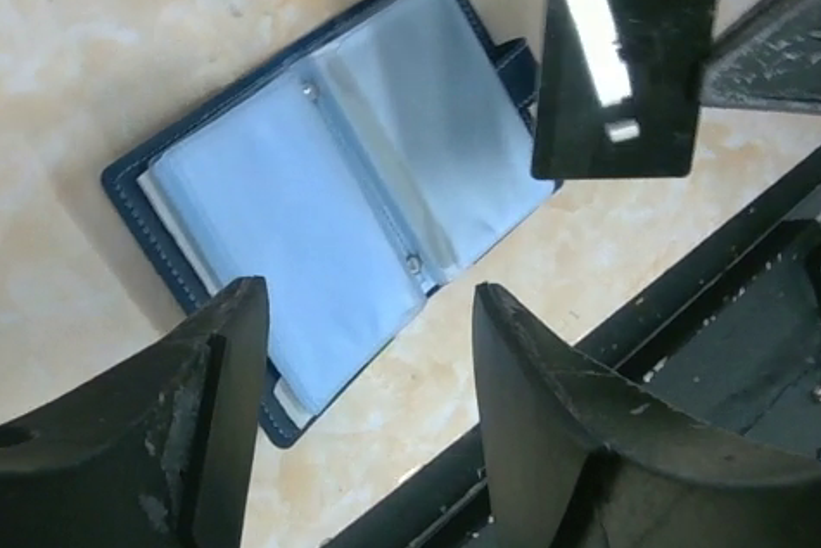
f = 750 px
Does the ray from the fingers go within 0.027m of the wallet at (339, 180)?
no
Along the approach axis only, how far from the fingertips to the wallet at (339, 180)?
8.5cm
